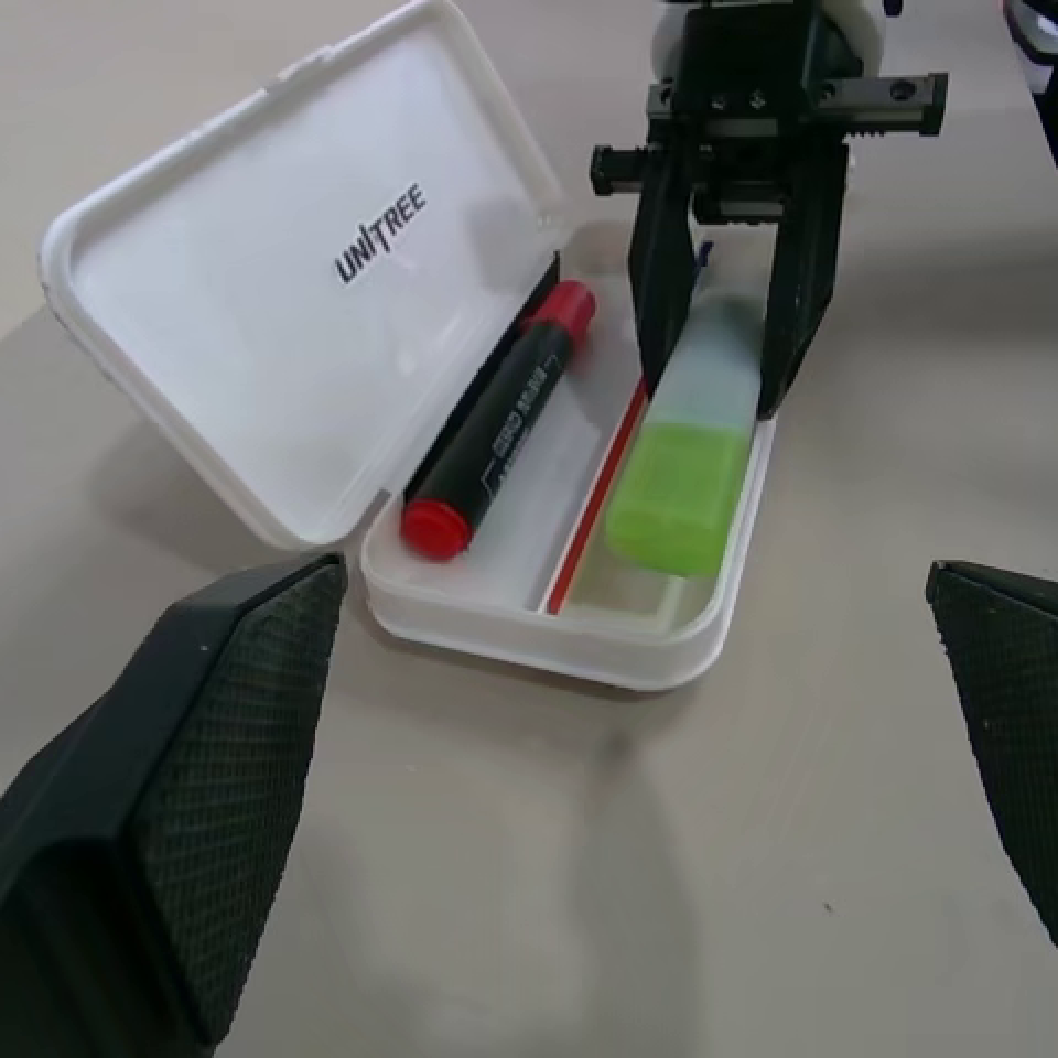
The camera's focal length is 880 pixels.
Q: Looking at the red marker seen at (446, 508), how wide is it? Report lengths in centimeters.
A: roughly 1.4 centimeters
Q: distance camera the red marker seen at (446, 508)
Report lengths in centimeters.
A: roughly 19.4 centimeters
